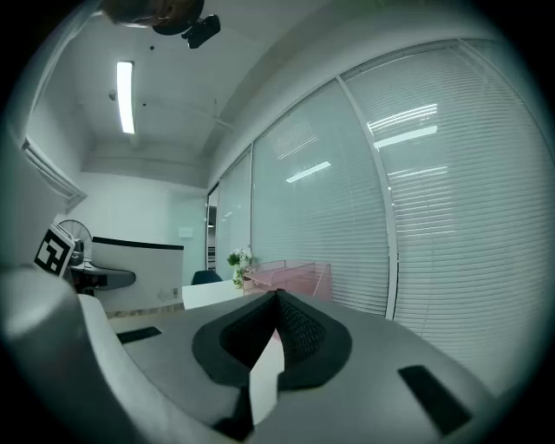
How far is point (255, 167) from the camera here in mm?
1307

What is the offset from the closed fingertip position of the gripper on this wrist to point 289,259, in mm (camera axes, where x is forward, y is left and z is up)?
(753, -84, -200)

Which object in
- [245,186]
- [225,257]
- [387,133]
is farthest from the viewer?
[225,257]

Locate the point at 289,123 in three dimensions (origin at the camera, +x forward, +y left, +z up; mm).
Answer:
(993, -101, 872)

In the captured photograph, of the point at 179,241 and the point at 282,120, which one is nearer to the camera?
the point at 282,120

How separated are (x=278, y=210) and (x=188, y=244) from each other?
2.51 m

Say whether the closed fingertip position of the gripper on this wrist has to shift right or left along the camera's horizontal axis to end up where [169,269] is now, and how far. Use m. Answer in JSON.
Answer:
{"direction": "left", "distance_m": 0.223}

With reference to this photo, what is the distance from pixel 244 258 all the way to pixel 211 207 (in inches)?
89.69

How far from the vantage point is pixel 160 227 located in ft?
7.07

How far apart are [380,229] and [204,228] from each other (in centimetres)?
309.1

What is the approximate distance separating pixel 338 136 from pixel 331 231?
570 mm

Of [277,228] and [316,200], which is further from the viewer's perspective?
[277,228]

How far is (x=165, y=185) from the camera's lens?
2275 mm

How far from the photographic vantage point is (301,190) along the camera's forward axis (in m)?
0.84

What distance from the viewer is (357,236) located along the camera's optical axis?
0.56m

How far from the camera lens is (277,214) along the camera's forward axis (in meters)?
0.98

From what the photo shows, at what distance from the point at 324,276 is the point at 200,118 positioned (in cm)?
313.6

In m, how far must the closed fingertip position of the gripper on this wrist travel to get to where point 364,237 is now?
0.59

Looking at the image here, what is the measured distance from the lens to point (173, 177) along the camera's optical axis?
7.877 feet

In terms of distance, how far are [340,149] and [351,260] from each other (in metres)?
0.61

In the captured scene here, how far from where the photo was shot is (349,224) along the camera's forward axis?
1.959ft

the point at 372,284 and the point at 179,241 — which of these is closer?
the point at 372,284

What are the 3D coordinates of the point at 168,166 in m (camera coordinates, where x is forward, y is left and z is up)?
(2.330, 2.474, 1.257)

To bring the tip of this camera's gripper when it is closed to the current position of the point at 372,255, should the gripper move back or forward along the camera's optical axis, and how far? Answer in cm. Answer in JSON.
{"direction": "forward", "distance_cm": 39.7}

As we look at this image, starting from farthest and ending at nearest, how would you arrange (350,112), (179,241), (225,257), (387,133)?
(179,241) → (225,257) → (350,112) → (387,133)

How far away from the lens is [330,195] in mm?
685

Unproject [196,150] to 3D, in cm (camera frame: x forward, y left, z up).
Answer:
(266.8, 199.2, 176.1)
